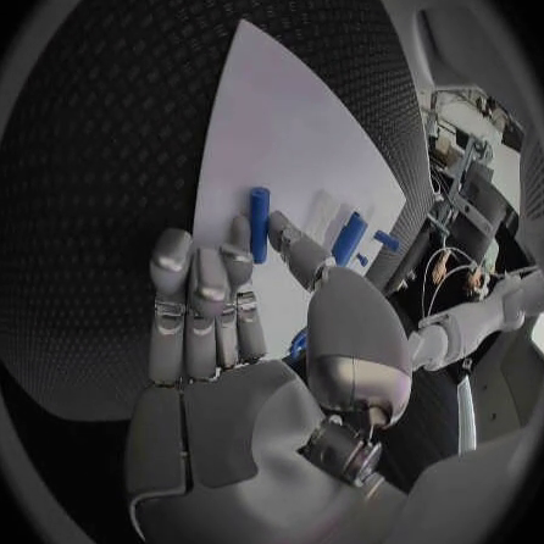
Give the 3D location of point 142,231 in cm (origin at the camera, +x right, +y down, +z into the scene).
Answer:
(-9.0, -2.2, 9.1)

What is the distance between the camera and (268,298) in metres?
0.206

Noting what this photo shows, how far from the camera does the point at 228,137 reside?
0.087 metres

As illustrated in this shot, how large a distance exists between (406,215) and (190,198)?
0.490 metres

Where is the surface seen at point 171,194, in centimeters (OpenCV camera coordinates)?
(-6.6, -4.0, 9.1)

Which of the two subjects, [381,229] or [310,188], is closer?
[310,188]

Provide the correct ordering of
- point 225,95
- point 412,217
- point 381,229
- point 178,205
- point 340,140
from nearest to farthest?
point 225,95, point 178,205, point 340,140, point 381,229, point 412,217

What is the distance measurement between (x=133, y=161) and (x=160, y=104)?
1.21 inches

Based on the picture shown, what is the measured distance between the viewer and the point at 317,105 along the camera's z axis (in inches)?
3.95

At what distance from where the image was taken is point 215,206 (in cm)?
10.9

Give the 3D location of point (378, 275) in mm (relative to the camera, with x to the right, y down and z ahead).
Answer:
(353, 10, 478)

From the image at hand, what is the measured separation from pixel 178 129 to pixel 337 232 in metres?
0.194

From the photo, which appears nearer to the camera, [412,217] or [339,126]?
[339,126]

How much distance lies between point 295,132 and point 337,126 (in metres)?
0.047

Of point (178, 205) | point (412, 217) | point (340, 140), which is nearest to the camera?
point (178, 205)

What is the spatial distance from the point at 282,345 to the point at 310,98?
32.9 cm

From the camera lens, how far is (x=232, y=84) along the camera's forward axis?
2.73 inches

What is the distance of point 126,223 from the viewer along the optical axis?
82 mm

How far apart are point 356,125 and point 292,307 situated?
215 millimetres

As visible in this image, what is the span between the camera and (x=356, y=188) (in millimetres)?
177

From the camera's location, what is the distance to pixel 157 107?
59 mm

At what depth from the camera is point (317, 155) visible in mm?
127

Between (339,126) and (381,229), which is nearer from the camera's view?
(339,126)
